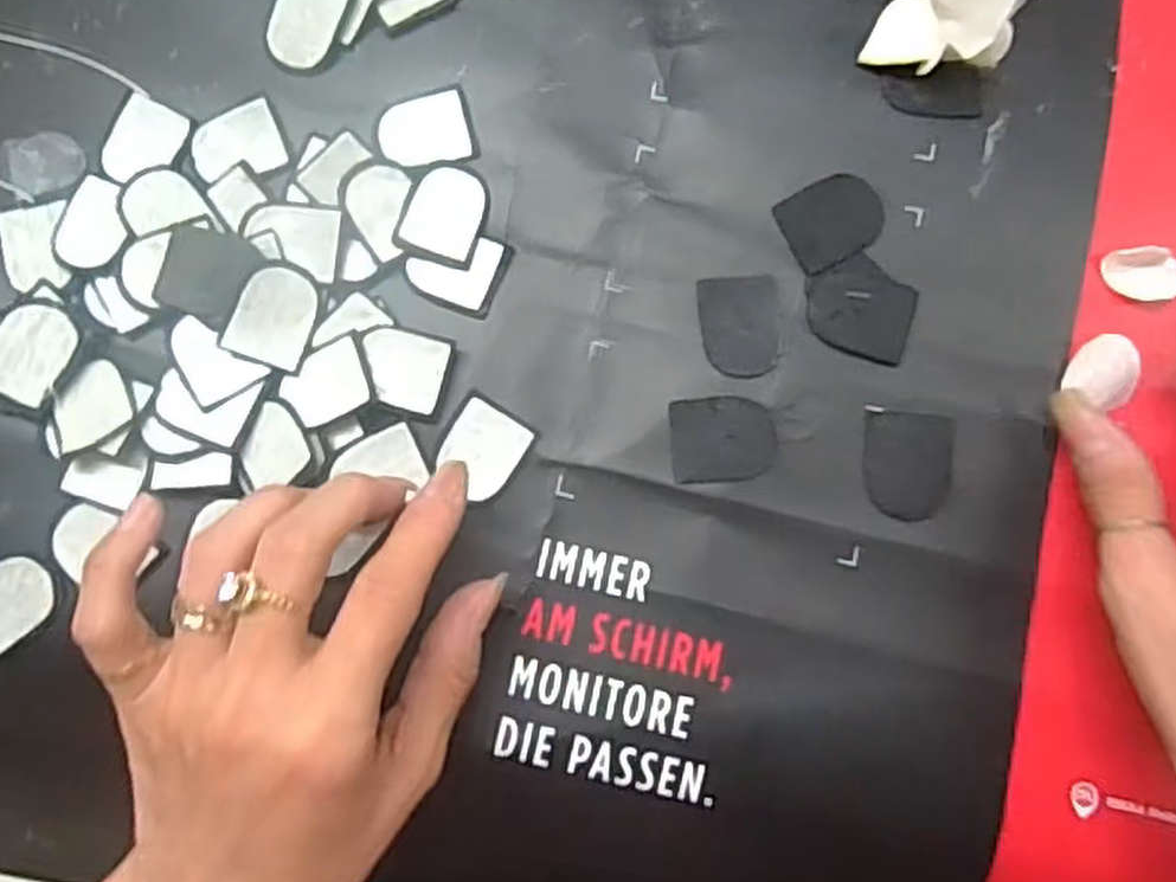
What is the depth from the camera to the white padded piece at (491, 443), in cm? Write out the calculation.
Opposite edges: (519, 421), (468, 499)
Actual span across the view: about 3.0 cm
Span in pixels = sqrt((519 - 468)^2 + (499 - 421)^2) = 93 px
Focal length: about 930 px
Distance = focal length * actual span / span in pixels = 930 * 3.0 / 93 = 30.0 cm
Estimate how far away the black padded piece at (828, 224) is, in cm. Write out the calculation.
Opposite edges: (787, 245), (878, 195)
Actual span across the view: about 3.6 cm
Span in pixels = sqrt((878 - 787)^2 + (245 - 195)^2) = 104 px
Distance = focal length * actual span / span in pixels = 930 * 3.6 / 104 = 32.2 cm
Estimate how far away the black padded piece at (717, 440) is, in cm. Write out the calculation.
Opposite edges: (669, 440), (778, 440)
Actual span across the view: about 3.6 cm
Span in pixels = 778 - 669 = 109 px
Distance = focal length * actual span / span in pixels = 930 * 3.6 / 109 = 30.7 cm
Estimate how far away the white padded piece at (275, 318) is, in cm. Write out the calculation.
Opposite edges: (293, 269), (253, 362)
Actual span across the view: about 3.3 cm
Span in pixels = sqrt((293 - 253)^2 + (362 - 269)^2) = 101 px
Distance = focal length * actual span / span in pixels = 930 * 3.3 / 101 = 30.4 cm
